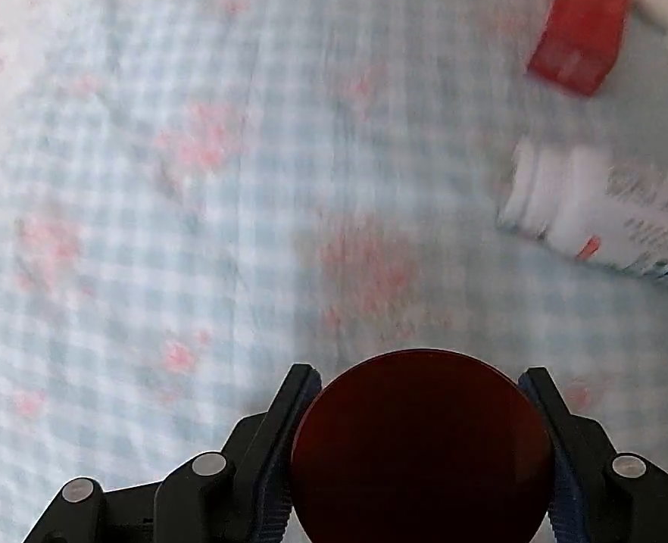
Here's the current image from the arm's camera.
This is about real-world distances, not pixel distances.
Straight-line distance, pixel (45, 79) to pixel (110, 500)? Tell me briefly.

Between pixel (45, 79) and pixel (110, 500), the distance is 0.300 metres.

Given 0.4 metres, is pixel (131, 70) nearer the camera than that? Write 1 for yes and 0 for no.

1

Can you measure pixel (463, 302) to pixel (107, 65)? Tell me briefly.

Straight-line distance, pixel (463, 302) to pixel (107, 65): 0.259 metres.

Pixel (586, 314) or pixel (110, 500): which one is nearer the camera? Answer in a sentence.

Measured from the camera, the closer of pixel (586, 314) and pixel (110, 500) is pixel (110, 500).

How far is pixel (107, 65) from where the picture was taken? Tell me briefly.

The camera depth at pixel (107, 65) is 0.255 metres.

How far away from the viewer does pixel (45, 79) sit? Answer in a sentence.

Seen from the camera, pixel (45, 79) lies at a depth of 0.259 metres.

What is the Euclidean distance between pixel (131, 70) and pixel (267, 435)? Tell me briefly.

The estimated distance from pixel (267, 435) to pixel (131, 70) is 0.254 metres.

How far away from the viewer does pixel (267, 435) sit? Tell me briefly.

Pixel (267, 435) sits 0.088 metres from the camera.

